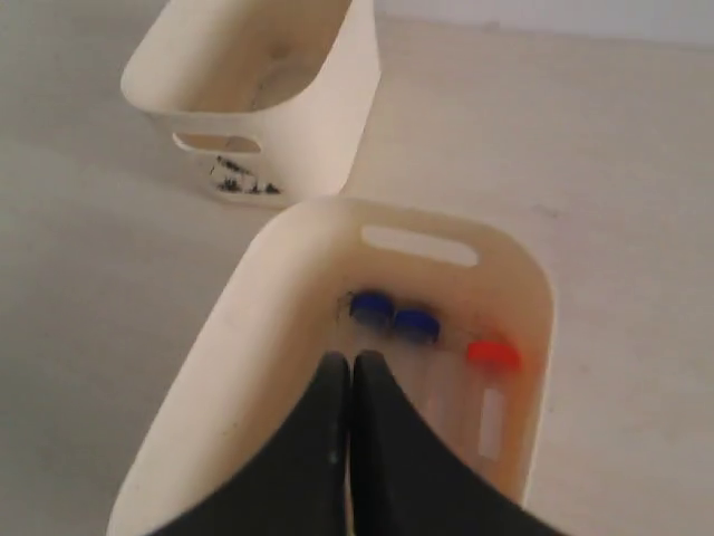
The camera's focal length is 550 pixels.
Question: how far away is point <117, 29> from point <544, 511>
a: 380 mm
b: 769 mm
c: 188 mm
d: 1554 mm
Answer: b

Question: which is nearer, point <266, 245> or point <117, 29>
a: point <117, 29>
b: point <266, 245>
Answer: b

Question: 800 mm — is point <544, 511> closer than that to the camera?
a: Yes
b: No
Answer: a

